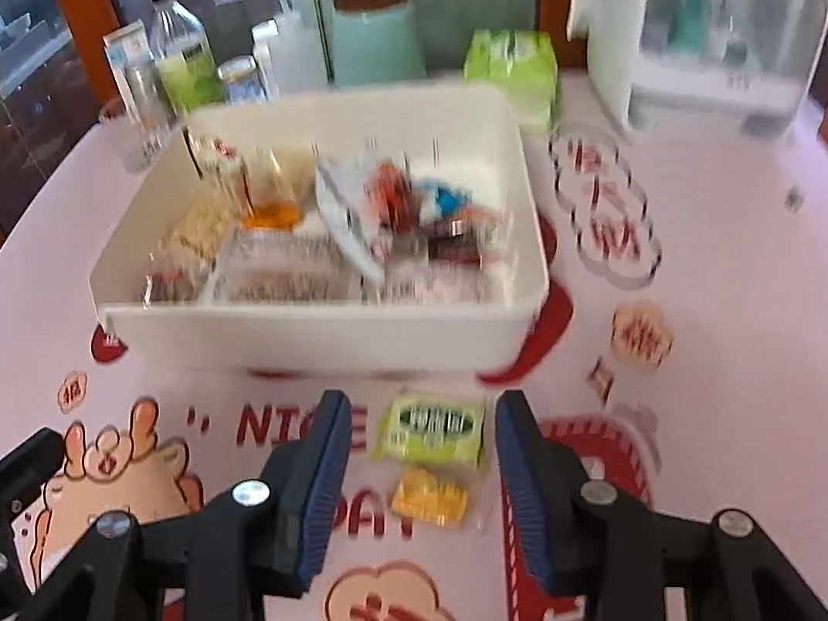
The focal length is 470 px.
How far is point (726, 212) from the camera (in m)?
0.394
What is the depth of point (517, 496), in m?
0.086
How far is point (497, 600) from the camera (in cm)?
21.9
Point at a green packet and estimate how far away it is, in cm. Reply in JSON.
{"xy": [422, 429], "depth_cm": 27.3}
